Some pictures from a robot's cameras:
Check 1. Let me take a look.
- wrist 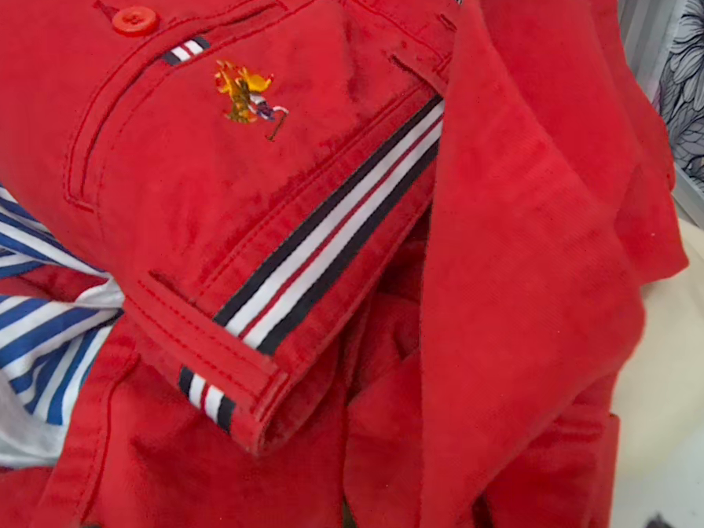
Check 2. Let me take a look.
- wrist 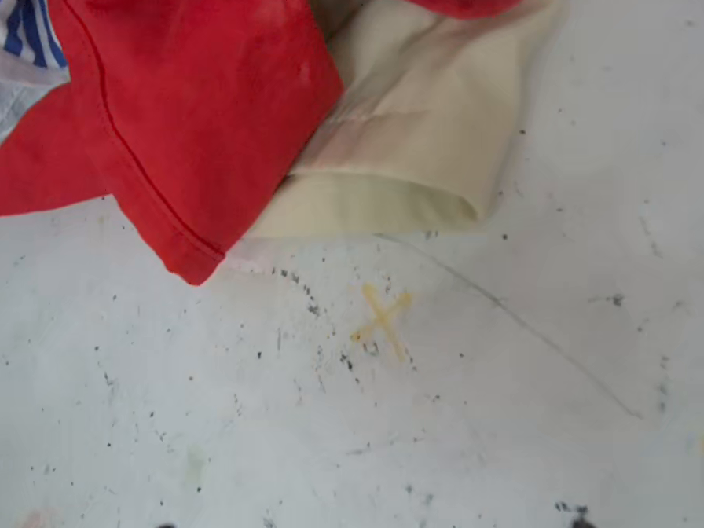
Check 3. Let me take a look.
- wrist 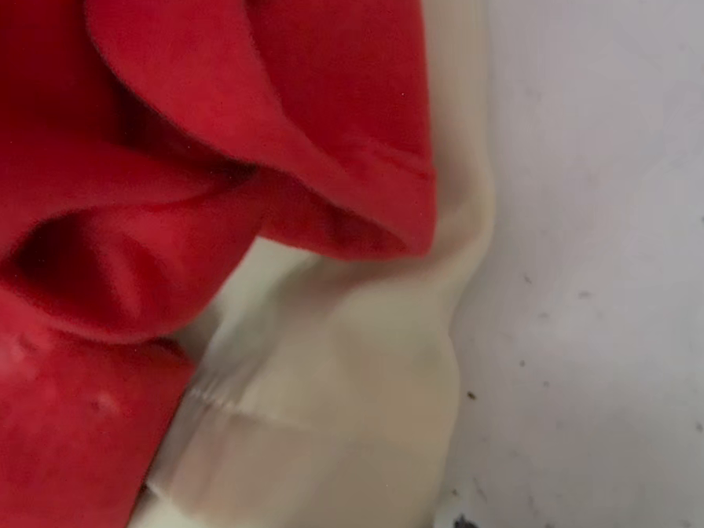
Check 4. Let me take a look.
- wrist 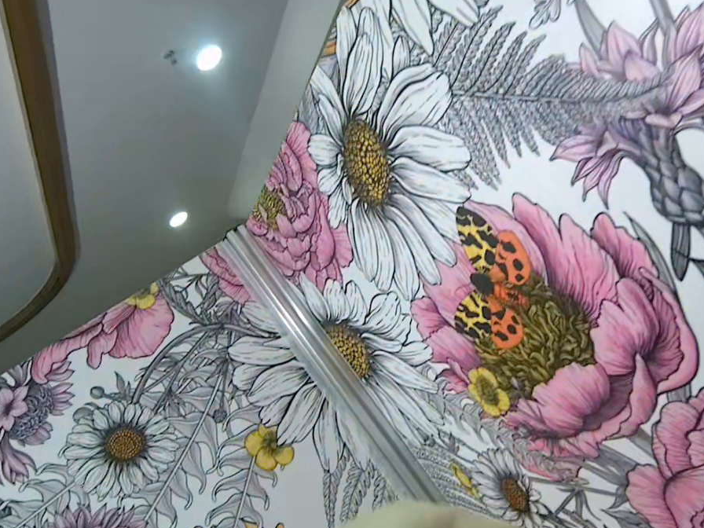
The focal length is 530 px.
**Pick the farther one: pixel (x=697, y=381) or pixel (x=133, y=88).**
pixel (x=133, y=88)

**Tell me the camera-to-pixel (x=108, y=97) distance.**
2052 millimeters

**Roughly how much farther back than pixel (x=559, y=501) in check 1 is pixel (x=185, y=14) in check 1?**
68 millimeters

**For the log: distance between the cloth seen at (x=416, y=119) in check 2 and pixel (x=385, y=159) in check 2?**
13 millimeters

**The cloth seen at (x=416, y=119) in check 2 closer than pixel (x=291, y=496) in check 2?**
yes

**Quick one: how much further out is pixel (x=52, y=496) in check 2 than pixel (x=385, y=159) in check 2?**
98 millimeters

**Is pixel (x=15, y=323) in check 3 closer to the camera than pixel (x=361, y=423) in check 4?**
yes

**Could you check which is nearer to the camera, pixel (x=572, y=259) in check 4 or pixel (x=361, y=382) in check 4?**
pixel (x=572, y=259) in check 4

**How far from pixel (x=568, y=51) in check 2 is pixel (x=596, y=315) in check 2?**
74 millimeters

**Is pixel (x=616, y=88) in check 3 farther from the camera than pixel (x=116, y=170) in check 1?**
no

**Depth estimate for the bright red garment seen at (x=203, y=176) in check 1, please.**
162 millimeters

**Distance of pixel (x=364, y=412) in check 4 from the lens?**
811 millimeters

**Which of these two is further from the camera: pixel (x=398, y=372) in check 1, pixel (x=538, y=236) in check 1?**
pixel (x=398, y=372) in check 1

